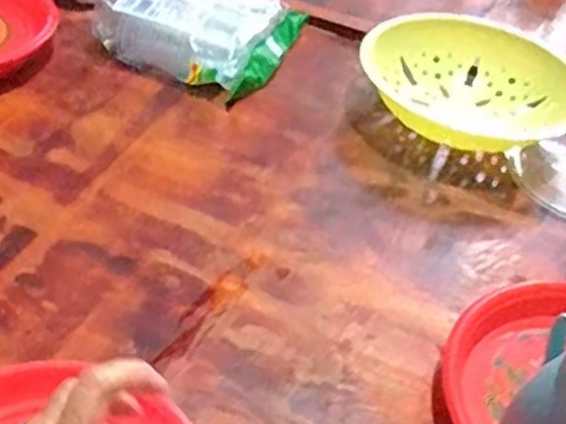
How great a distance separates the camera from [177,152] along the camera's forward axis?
0.749 metres

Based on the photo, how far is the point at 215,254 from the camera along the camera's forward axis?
64.7 cm

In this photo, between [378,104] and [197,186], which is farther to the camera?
[378,104]

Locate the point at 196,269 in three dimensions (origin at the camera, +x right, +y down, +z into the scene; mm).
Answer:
(-77, 52, 632)

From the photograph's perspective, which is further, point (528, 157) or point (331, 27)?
point (331, 27)

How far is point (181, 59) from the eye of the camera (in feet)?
2.730

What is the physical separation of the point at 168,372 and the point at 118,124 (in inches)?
12.80

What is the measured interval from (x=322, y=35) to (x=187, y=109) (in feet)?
0.832

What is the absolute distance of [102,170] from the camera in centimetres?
71.1

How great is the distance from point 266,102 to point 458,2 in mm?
408

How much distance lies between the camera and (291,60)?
0.916 meters

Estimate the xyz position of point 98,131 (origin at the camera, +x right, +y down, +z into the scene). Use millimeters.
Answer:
(-200, -88, 757)

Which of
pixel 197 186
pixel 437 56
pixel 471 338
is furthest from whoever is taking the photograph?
pixel 437 56

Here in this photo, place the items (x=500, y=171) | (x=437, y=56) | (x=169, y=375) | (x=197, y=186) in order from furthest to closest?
1. (x=437, y=56)
2. (x=500, y=171)
3. (x=197, y=186)
4. (x=169, y=375)

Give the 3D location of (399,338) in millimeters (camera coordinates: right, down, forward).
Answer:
(96, 106, 609)

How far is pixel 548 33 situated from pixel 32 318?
2.694 ft

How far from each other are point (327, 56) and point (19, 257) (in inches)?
19.66

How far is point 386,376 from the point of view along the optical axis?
1.902ft

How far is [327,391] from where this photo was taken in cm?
56.3

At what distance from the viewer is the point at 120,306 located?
59.0 cm

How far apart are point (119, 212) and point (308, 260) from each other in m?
0.185

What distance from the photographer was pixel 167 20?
82.6cm

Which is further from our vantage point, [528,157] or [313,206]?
[528,157]
